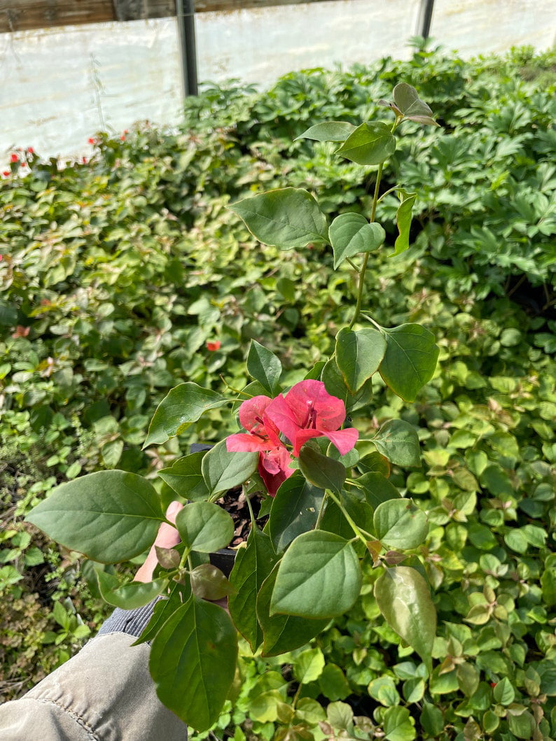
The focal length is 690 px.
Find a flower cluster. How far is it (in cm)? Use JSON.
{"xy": [291, 425], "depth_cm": 34.7}
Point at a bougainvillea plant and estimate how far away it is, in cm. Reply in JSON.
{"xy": [276, 469], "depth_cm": 36.4}
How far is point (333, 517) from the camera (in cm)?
36.1
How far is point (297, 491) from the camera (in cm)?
36.2
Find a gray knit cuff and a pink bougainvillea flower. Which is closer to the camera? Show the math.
Gray knit cuff: pixel (128, 620), depth ≈ 47.4 cm
Pink bougainvillea flower: pixel (262, 443), depth ≈ 36.2 cm
Depths: 36.2 < 47.4
Closer: pink bougainvillea flower
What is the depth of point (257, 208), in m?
0.37
